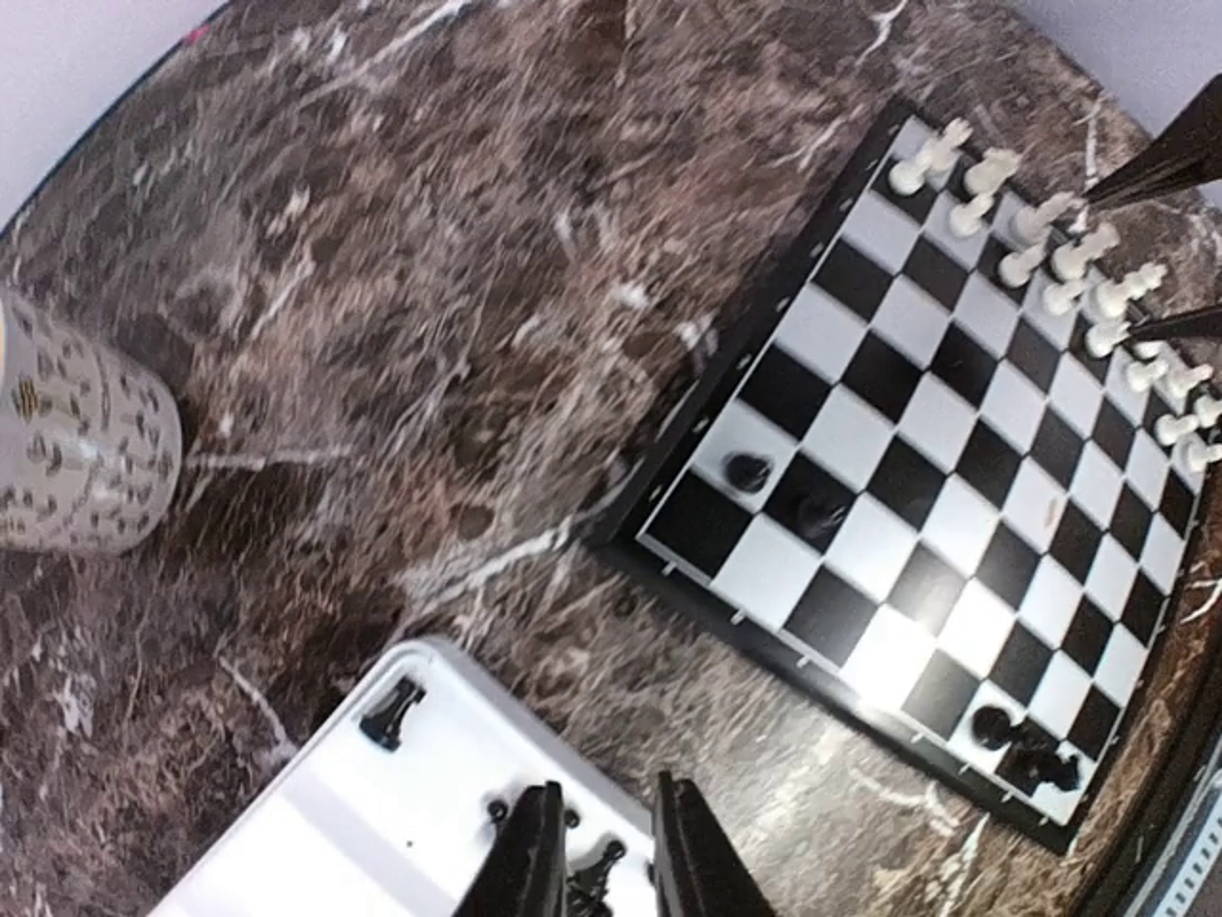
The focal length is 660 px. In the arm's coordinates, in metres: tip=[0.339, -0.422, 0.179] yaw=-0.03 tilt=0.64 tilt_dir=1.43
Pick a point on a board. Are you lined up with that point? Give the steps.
Board: at (990, 562)
Going straight down, the gripper lands at: (575, 688)
Error right in the image ≈ 0.179 m
Error up in the image ≈ 0.041 m
Image right, in the arm's axes = (cos(yaw), sin(yaw)) = (cos(-0.03), sin(-0.03)) = (1.000, -0.030)
Image up, in the arm's axes = (-sin(yaw), cos(yaw)) = (0.030, 1.000)
Move = error right * image right + error up * image up = 0.179 * (1.000, -0.030) + 0.041 * (0.030, 1.000) = (0.180, 0.036) m
New position = tip + move = (0.339, -0.422) + (0.180, 0.036) = (0.519, -0.386) m
Distance to move = sqrt(0.180^2 + 0.036^2) = 0.184 m
Lined up (within 0.02 m)? 0.184 >= 0.02, so no
